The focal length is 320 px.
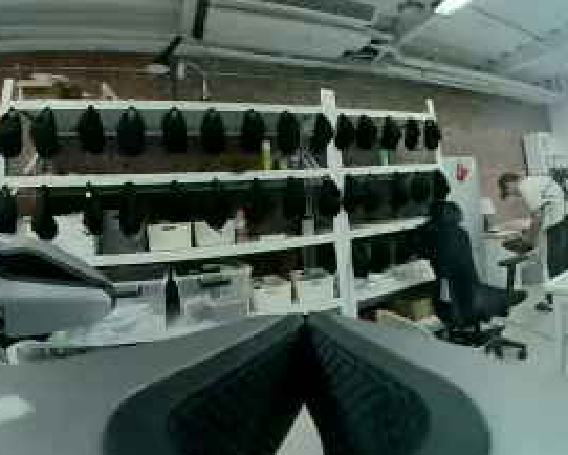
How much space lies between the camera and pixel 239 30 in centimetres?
202.6

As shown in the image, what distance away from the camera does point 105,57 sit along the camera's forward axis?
2.10 m

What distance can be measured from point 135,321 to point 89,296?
165.5cm

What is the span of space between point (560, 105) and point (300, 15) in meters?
4.34

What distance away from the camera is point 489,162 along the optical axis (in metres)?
3.34

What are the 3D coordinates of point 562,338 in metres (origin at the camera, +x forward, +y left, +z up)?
(1.002, -1.086, -0.501)

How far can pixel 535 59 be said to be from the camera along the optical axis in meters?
2.68

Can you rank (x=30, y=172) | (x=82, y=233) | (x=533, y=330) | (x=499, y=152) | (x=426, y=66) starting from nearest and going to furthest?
(x=82, y=233)
(x=30, y=172)
(x=533, y=330)
(x=426, y=66)
(x=499, y=152)

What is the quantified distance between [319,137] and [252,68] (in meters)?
1.11

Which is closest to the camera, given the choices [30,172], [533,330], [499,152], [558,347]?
[558,347]

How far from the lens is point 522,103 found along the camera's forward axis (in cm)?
364.8

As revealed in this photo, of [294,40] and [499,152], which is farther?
[499,152]

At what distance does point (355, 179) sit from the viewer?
6.820ft

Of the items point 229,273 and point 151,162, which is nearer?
point 229,273

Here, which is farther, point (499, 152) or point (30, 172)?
point (499, 152)

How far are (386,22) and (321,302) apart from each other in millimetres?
2520

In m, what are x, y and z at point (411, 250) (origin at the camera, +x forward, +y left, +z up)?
(2.188, -0.911, -0.187)

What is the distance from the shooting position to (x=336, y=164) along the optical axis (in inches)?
78.30

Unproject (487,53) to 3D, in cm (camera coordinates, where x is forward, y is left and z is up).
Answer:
(296.3, -245.8, 200.8)

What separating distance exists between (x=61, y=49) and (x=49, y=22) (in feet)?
1.31

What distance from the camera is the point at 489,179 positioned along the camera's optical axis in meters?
3.33

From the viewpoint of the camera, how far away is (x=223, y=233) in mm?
1859

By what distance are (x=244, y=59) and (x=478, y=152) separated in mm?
2879
